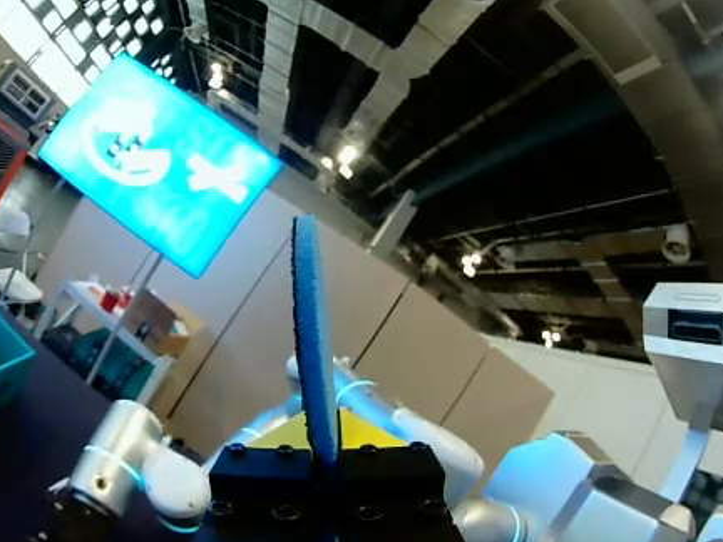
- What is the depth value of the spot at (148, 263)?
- 6.8 feet.
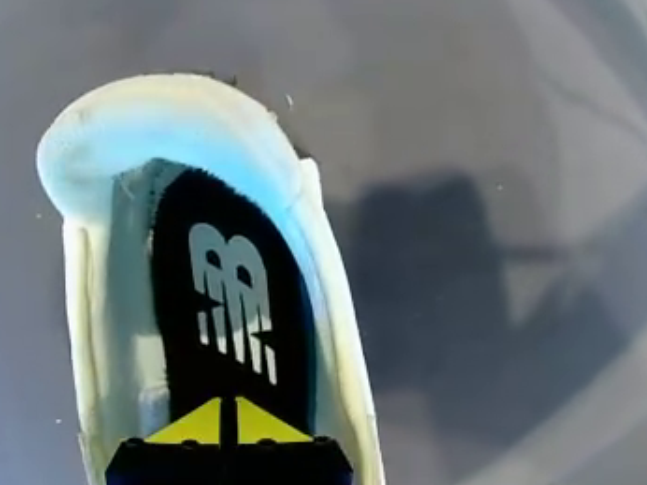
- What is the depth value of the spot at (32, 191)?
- 0.5 feet.
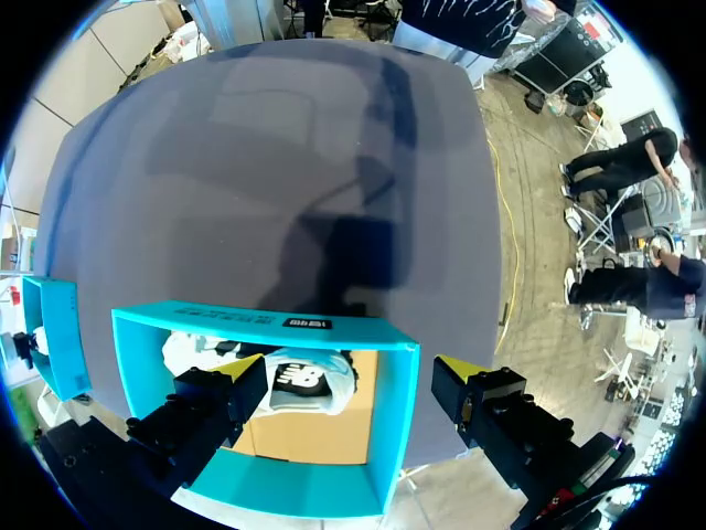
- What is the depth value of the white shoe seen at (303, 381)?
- 0.9 feet.
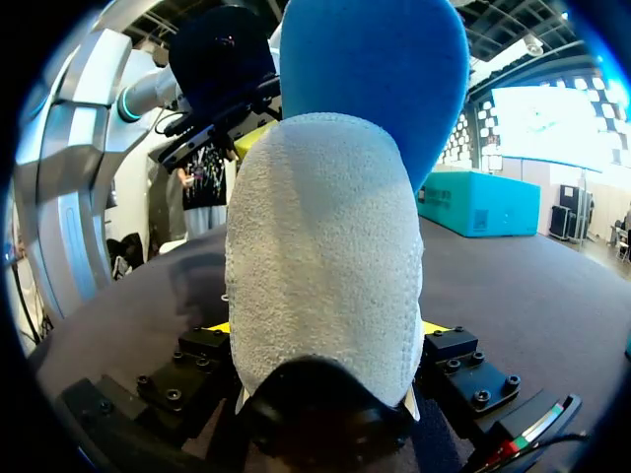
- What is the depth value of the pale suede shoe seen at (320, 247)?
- 0.2 feet.
